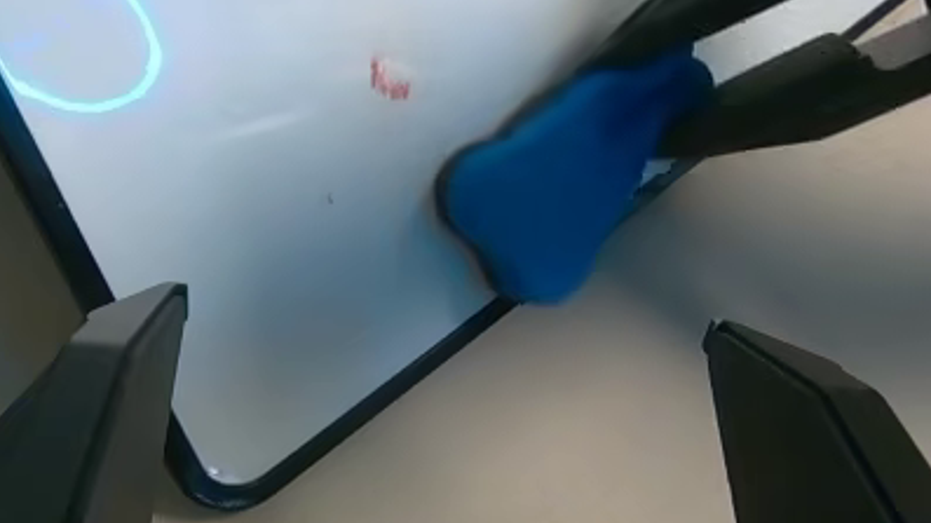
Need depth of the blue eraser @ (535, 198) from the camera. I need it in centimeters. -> 21.8 cm
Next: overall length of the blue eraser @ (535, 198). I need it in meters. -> 0.058 m
